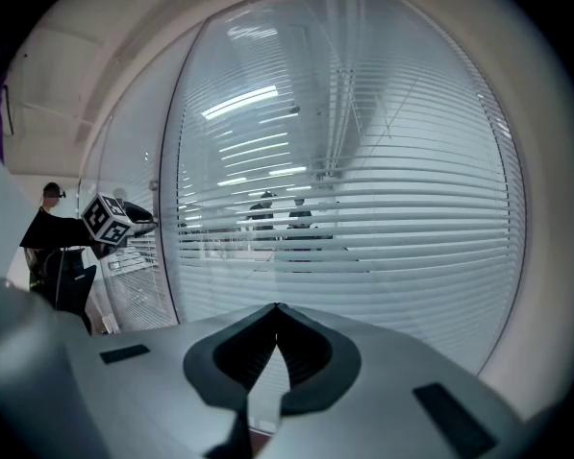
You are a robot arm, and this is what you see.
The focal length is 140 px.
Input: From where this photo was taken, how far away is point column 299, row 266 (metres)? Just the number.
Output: 0.258
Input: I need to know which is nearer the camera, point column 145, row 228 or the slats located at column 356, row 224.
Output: slats located at column 356, row 224
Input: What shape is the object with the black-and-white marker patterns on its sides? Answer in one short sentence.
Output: It is shaped like a cube.
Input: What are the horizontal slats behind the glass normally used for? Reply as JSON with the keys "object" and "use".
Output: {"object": "window blinds", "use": "controlling light and giving privacy"}
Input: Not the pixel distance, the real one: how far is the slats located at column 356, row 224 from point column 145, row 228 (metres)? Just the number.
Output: 0.481
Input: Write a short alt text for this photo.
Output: Gripper facing a glass wall with blinds
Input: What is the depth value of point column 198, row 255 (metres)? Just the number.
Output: 0.312
